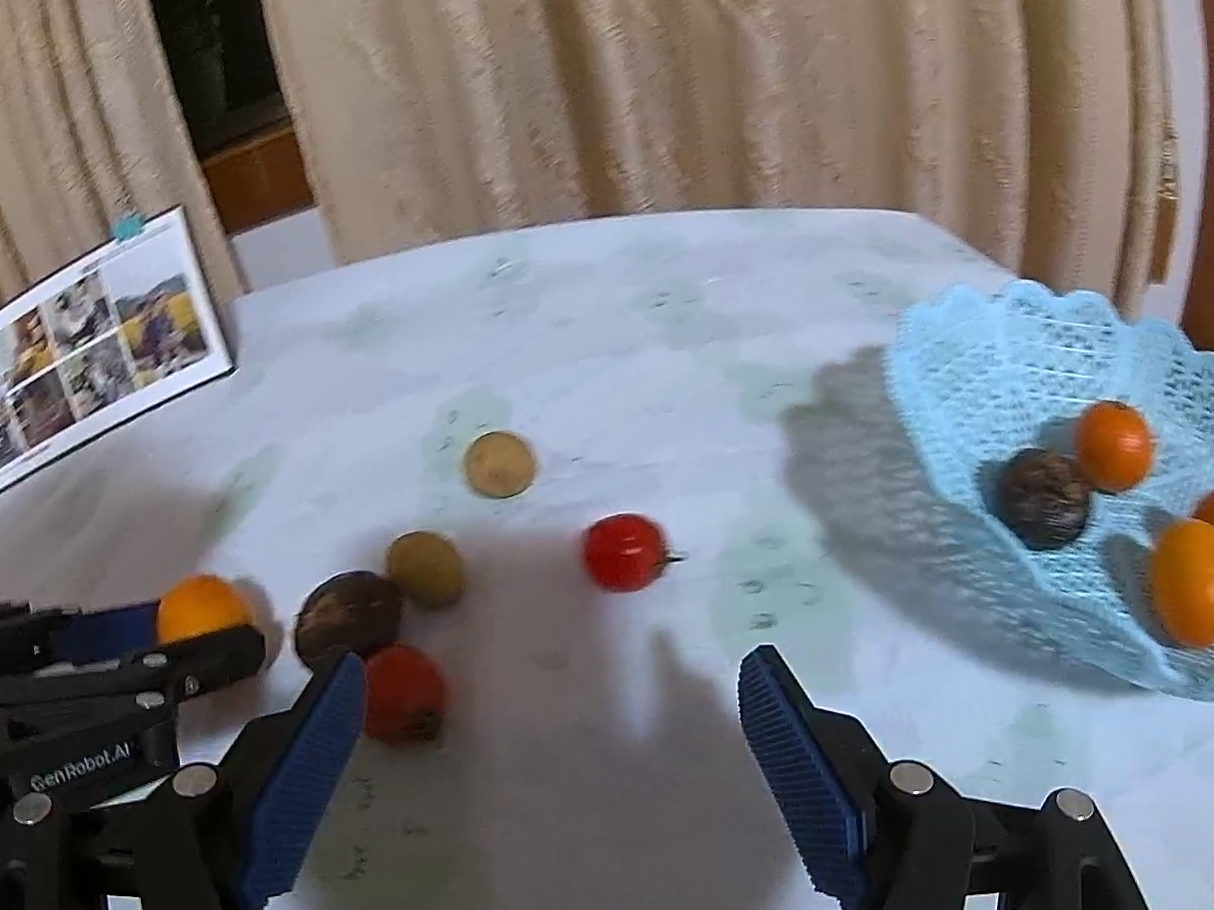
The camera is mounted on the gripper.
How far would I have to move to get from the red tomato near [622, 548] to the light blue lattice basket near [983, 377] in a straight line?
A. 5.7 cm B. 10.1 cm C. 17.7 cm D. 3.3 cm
C

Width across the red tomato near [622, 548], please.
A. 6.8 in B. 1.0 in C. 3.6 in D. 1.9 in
B

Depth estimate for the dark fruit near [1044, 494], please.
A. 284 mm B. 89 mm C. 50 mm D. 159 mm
D

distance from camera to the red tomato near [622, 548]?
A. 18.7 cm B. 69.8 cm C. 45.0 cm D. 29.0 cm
A

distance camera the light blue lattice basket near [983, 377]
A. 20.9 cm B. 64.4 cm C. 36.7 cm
A

